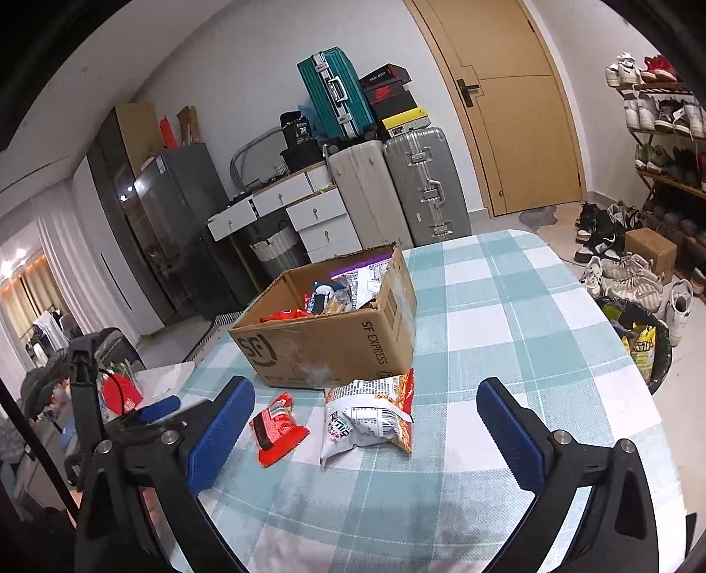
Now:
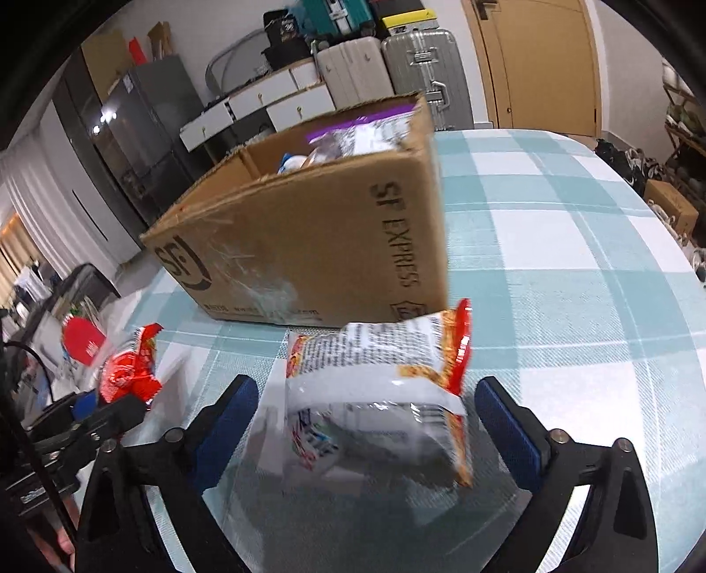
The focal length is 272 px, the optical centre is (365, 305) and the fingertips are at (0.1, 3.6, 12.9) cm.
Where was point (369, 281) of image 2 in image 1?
[364, 362]
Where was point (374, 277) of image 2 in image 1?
[366, 360]
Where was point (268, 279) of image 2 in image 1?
[315, 362]
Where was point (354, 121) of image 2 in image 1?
[357, 265]
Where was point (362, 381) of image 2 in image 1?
[359, 400]
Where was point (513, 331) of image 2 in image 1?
[446, 384]
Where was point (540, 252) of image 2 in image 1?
[473, 337]
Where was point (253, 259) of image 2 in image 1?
[307, 352]
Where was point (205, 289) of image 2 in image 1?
[270, 366]
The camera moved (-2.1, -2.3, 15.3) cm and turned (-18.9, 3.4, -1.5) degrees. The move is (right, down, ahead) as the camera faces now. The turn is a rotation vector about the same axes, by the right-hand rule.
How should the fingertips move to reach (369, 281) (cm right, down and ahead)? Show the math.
Same point in image 1: (364, 362)
Lens distortion: small
With the camera's turn undone = (364, 362) rotated by (18.9, -3.4, 1.5) degrees = (348, 271)
Shift in x = 348 − 369 = -21 px
Pixels from centre = 348 − 365 = -17 px
Depth = (focal length × move right − pixels from centre × move ahead) / shift = (272 × (-2.1) − (-17) × 15.3) / (-21) = (-571.2 − (-260.1)) / (-21) = -311.1 / (-21) = 14.8 cm
Right of the camera = (x − centre x) × depth / focal length = (369 − 365) × 14.8 / 272 = 0.2 cm
Down from the camera = (y − centre y) × depth / focal length = (281 − 305) × 14.8 / 272 = -1.3 cm
Offset = (right, down, depth) − fingertips = (0.2, -1.3, 14.8) − (0.1, 3.6, 12.9) = (0.1, -4.9, 1.9) cm
Between the fingers? no
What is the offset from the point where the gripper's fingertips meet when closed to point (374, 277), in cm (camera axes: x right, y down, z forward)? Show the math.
Same point in image 1: (366, 360)
Lens distortion: small
With the camera's turn undone = (366, 360) rotated by (18.9, -3.4, 1.5) degrees = (350, 269)
Shift in x = 350 − 374 = -24 px
Pixels from centre = 350 − 365 = -15 px
Depth = (focal length × move right − pixels from centre × move ahead) / shift = (272 × (-2.1) − (-15) × 15.3) / (-24) = (-571.2 − (-229.5)) / (-24) = -341.7 / (-24) = 14.2 cm
Right of the camera = (x − centre x) × depth / focal length = (374 − 365) × 14.2 / 272 = 0.5 cm
Down from the camera = (y − centre y) × depth / focal length = (277 − 305) × 14.2 / 272 = -1.5 cm
Offset = (right, down, depth) − fingertips = (0.5, -1.5, 14.2) − (0.1, 3.6, 12.9) = (0.4, -5.1, 1.3) cm
Between the fingers? no
